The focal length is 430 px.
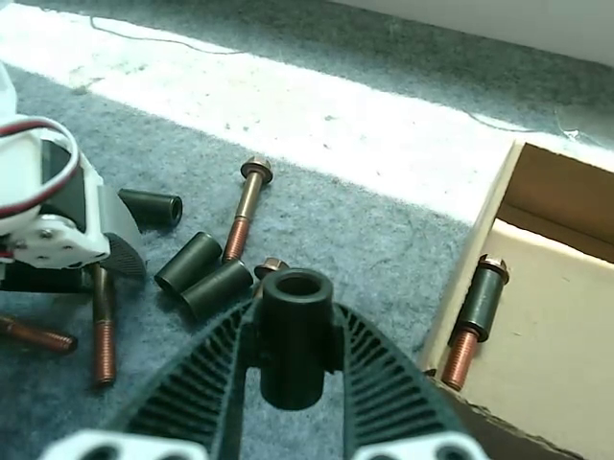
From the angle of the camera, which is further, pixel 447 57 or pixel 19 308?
pixel 447 57

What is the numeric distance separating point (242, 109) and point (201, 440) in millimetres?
282

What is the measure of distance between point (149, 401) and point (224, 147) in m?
0.238

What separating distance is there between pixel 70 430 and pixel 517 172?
0.871ft

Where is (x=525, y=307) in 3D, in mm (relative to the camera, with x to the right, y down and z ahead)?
(111, 41, 234)

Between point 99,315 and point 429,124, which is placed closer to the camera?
point 99,315

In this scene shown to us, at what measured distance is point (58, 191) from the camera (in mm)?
160

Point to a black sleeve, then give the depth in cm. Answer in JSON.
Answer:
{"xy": [295, 359], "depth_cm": 11.6}

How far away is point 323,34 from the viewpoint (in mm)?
399

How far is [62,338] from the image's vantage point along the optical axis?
0.674ft

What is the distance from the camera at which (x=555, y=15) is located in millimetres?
378

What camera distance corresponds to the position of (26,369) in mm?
202

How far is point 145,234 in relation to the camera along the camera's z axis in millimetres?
252

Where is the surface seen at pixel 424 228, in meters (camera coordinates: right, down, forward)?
(0.065, -0.001, 0.265)

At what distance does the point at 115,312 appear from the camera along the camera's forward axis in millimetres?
221

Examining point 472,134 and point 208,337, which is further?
point 472,134

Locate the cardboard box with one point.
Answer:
(485,240)

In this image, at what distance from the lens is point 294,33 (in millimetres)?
399

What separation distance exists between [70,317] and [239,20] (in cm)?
30.9
